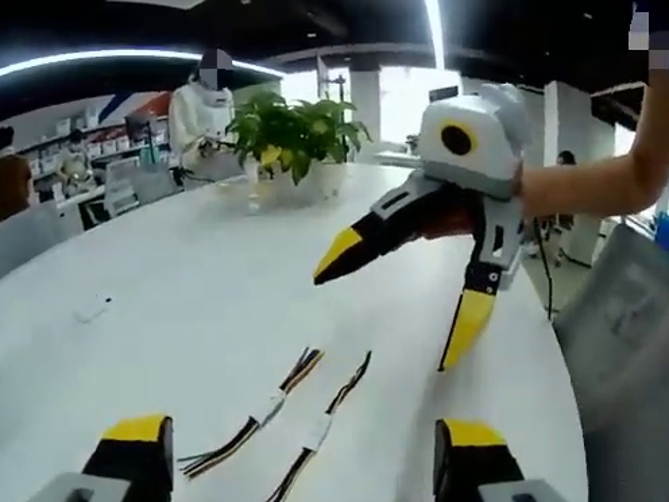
Checking: how far is the spot at x=443, y=468 from the spot at x=317, y=159 in inches? -> roughly 28.1 inches
Where along the depth axis is the spot at x=298, y=329, counting from the camera in inches? -> roughly 11.0 inches
Say how far the spot at x=350, y=485 is from the spot at x=298, y=329. (in inches) -> roughly 6.6 inches
Estimate the distance between the camera and the spot at x=443, y=468. (in inches) -> roughly 2.8 inches
